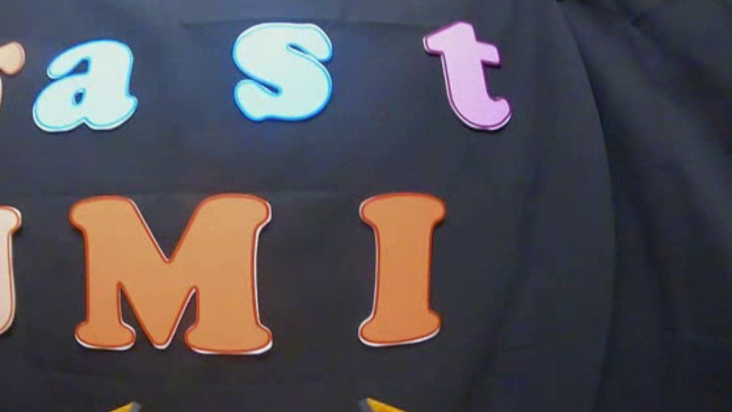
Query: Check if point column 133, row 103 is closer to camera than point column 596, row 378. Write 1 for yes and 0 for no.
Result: 1
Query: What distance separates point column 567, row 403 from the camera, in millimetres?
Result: 840
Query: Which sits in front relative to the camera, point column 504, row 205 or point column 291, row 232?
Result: point column 291, row 232
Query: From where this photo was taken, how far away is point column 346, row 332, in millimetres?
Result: 743
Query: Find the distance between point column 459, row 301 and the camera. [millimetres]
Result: 813
